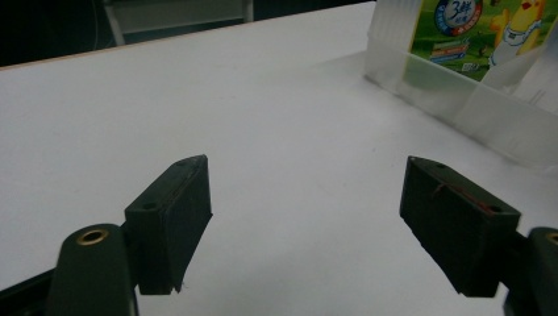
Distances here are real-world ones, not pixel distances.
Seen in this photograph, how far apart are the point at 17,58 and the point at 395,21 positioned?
172.7cm

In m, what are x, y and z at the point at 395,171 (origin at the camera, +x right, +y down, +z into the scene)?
(0.097, 0.011, 0.239)

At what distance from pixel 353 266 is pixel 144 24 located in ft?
5.57

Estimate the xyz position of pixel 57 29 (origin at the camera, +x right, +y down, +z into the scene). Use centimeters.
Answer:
(-106.1, -61.5, 135.4)

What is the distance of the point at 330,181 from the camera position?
22.7 centimetres

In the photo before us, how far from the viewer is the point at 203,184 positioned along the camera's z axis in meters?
0.10

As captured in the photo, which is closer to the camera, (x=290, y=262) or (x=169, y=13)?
(x=290, y=262)

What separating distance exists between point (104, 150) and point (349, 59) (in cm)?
31.5

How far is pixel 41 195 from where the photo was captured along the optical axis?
20.2 cm

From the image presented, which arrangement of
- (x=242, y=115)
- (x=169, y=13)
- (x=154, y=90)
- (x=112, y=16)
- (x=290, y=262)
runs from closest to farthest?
(x=290, y=262) < (x=242, y=115) < (x=154, y=90) < (x=112, y=16) < (x=169, y=13)

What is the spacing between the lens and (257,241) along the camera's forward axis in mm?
185

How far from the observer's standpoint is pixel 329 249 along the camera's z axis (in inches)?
7.24

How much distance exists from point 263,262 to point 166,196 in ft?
0.38

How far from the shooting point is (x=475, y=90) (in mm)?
252

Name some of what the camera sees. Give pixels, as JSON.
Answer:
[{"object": "clear tray", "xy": [462, 99]}]

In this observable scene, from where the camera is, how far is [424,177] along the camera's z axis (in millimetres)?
90

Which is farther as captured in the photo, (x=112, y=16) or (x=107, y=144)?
(x=112, y=16)

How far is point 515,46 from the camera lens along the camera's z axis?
294 mm
